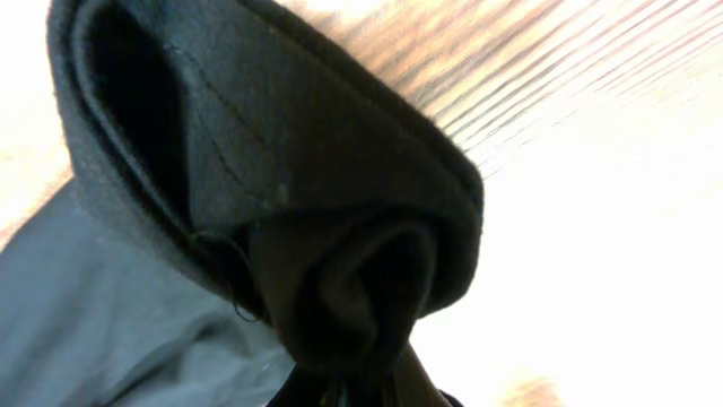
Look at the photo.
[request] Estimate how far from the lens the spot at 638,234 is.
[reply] Roughly 157 millimetres
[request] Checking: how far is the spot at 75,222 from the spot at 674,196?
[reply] Roughly 267 millimetres
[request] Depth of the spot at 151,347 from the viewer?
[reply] Roughly 216 millimetres
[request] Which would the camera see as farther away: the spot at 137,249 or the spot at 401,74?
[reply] The spot at 137,249
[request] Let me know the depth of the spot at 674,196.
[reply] Roughly 147 millimetres
